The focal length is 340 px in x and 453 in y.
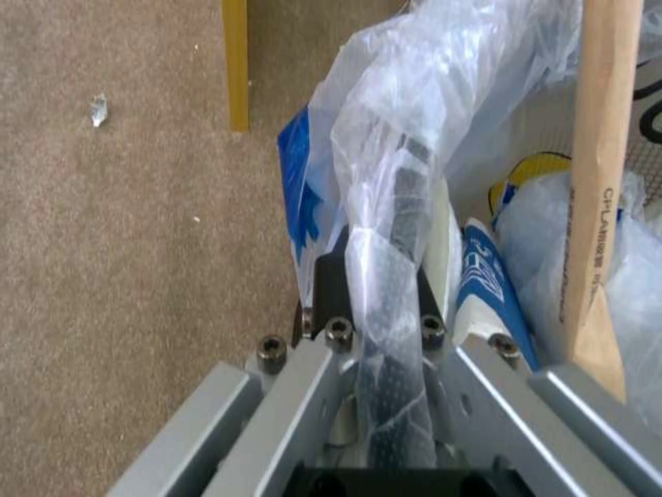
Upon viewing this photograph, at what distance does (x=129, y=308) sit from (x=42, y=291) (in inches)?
3.67

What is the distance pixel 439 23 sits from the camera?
125 mm

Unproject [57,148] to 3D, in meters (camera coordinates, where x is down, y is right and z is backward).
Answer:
(-0.097, -0.343, -0.419)

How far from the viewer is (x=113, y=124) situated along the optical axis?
1.455ft

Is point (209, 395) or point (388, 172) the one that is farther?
point (388, 172)

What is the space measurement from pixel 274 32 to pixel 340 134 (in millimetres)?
495

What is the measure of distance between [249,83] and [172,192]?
175 mm

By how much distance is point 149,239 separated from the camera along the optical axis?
1.338 ft

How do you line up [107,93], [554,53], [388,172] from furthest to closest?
[107,93] > [554,53] > [388,172]

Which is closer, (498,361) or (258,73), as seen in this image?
(498,361)

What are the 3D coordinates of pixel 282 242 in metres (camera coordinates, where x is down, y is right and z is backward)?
(-0.008, -0.062, -0.443)

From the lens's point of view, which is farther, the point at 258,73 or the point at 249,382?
the point at 258,73

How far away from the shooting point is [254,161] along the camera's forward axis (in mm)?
470

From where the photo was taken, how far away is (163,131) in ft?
1.49

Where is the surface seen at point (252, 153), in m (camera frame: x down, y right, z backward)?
(-0.103, -0.109, -0.473)

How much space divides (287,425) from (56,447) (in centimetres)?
38.9

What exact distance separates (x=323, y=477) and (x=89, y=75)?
55.5cm

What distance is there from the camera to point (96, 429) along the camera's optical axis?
1.120ft

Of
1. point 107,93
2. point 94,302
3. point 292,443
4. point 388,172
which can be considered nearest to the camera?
point 292,443

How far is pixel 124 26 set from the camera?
49.5 centimetres

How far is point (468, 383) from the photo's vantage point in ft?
0.28

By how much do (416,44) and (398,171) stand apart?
1.54 inches

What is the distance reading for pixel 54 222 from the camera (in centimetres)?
39.2
